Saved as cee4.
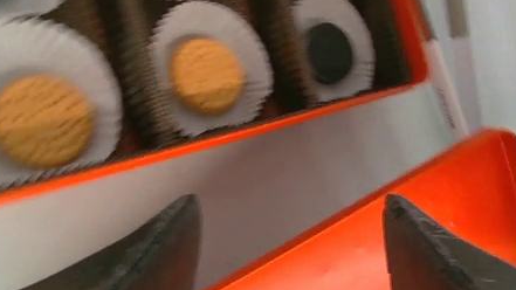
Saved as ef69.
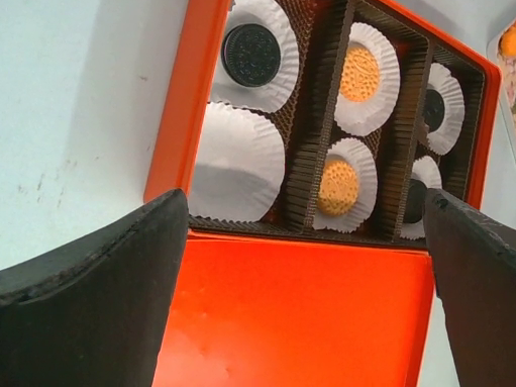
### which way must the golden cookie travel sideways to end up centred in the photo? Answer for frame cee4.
right

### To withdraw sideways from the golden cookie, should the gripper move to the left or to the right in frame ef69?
left

